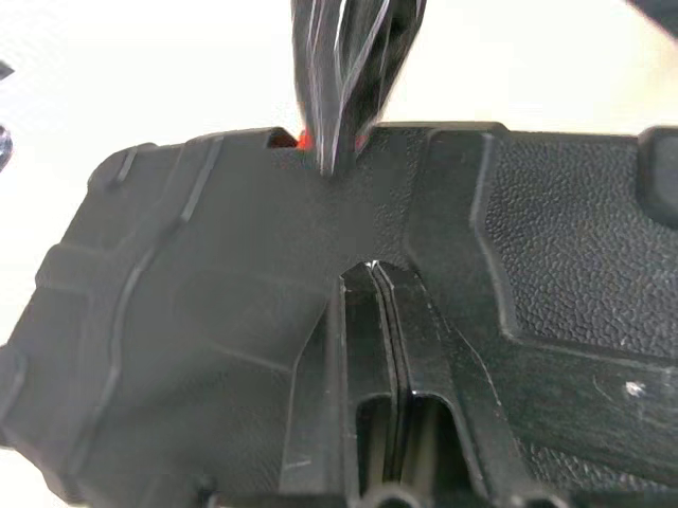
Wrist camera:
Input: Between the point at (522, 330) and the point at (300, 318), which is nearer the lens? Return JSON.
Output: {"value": "point at (522, 330)"}
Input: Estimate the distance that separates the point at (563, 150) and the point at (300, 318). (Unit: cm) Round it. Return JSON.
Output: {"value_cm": 8}
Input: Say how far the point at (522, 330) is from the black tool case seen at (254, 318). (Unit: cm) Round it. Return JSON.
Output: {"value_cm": 7}
